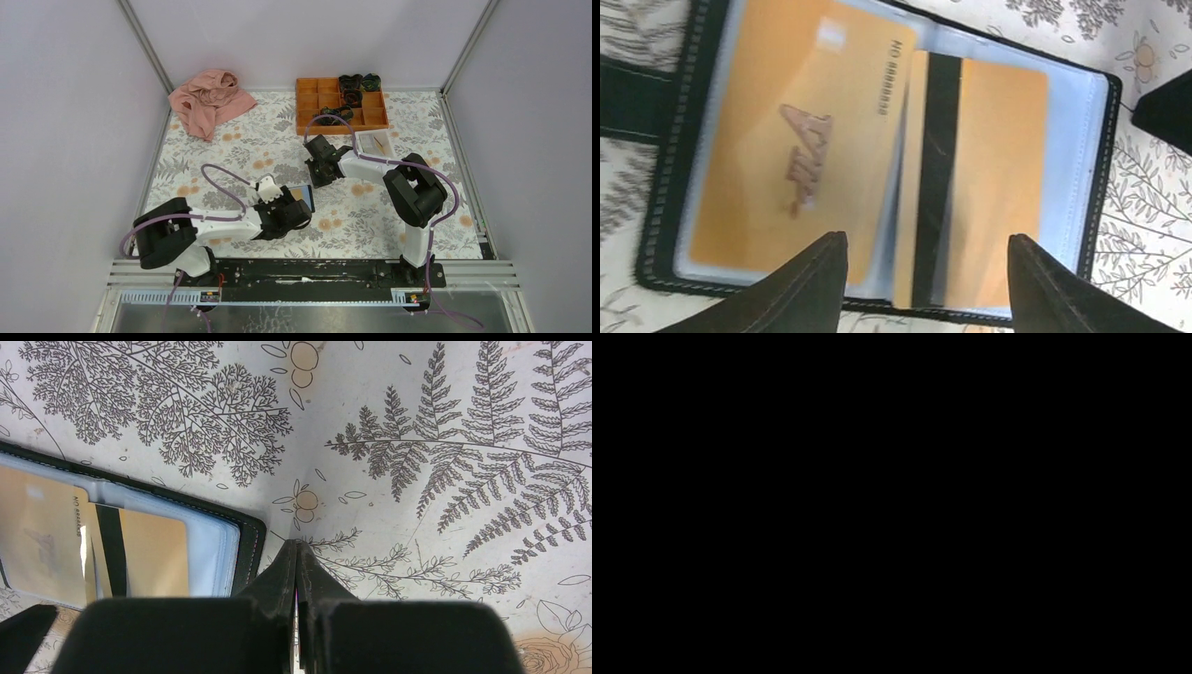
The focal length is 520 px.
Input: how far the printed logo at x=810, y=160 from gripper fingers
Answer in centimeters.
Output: About 4.5cm
